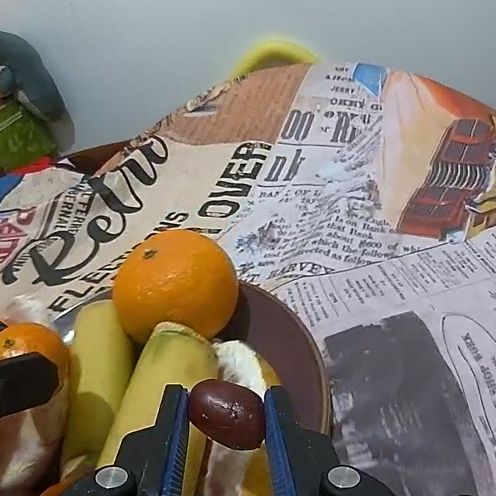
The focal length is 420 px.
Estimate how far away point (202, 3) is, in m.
1.125
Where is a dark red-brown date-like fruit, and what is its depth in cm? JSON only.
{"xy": [225, 405], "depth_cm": 11.4}
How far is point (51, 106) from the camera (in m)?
1.442
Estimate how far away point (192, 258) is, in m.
0.200
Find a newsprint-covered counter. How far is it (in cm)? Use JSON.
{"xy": [468, 325], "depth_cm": 19.2}
